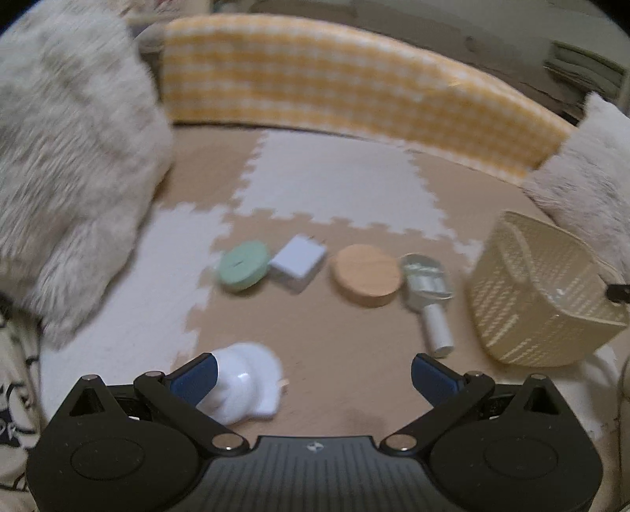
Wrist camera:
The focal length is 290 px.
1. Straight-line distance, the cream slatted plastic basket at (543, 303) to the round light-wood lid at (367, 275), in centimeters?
roughly 16.1 centimeters
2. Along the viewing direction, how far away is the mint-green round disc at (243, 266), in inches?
roughly 9.8 inches
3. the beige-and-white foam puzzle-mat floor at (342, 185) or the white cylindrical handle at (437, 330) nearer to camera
the white cylindrical handle
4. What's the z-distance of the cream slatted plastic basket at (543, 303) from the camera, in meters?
roughly 0.171 meters
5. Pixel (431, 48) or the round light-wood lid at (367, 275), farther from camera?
pixel (431, 48)
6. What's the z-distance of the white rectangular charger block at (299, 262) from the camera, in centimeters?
roughly 26.0 centimeters
